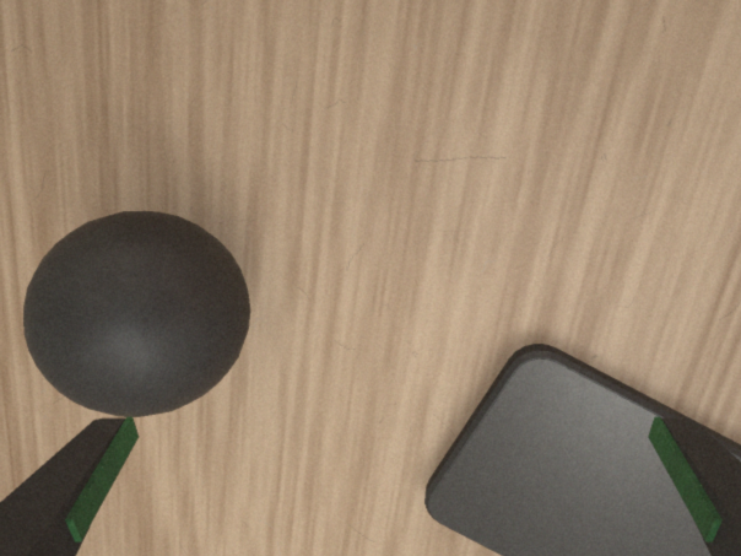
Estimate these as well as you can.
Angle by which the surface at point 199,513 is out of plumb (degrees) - 90°
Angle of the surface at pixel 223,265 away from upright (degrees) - 3°
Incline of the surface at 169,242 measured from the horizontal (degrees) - 76°
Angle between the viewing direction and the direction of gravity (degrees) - 21°
